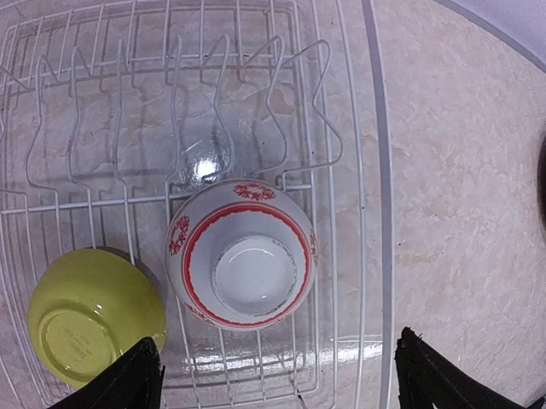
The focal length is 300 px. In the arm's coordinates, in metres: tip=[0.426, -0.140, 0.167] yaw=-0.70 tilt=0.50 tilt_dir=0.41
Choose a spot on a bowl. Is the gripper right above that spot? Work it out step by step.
Bowl: pixel (241, 256)
Spot straight below the gripper: (246, 293)
Offset right in the picture ≈ -0.002 m
Offset up in the picture ≈ 0.023 m
Picture right, in the arm's axes = (cos(yaw), sin(yaw)) = (cos(-0.70), sin(-0.70)) = (0.765, -0.644)
Picture up, in the arm's axes = (-sin(yaw), cos(yaw)) = (0.644, 0.765)
Move = offset right · picture right + offset up · picture up = -0.002 · (0.765, -0.644) + 0.023 · (0.644, 0.765) = (0.013, 0.019) m
Goal = tip + move = (0.426, -0.140) + (0.013, 0.019) = (0.439, -0.121) m
Distance to move = √(0.013² + 0.019²) = 0.023 m
Lined up (within 0.02 m)? 0.023 ≥ 0.02, so no
